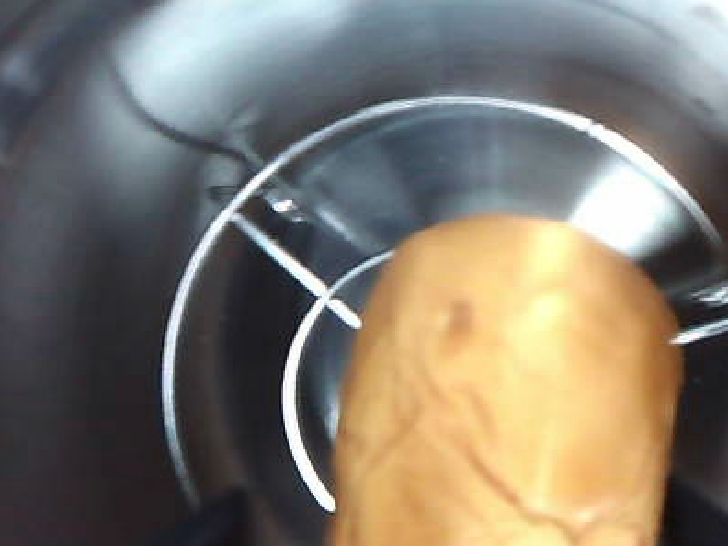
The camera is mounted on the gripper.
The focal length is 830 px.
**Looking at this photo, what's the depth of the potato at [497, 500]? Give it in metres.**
It's about 0.097 metres away.

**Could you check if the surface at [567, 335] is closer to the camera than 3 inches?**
No

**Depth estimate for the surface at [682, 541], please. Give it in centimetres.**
10.4 centimetres or so.

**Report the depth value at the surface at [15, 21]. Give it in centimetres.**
11.2 centimetres or so.

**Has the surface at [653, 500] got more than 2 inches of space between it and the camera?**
Yes

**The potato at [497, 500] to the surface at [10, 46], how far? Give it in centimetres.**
About 8.4 centimetres apart.

